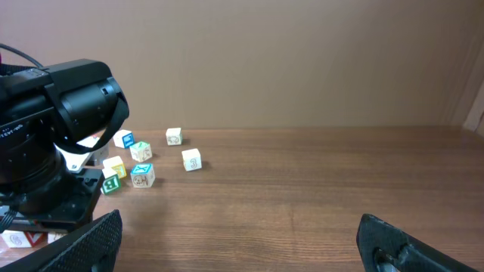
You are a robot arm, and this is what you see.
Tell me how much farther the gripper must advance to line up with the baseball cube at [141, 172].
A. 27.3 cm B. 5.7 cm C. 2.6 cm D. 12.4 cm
A.
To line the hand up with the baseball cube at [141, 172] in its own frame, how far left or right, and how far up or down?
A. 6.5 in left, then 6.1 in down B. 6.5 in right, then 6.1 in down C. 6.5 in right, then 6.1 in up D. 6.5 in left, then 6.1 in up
A.
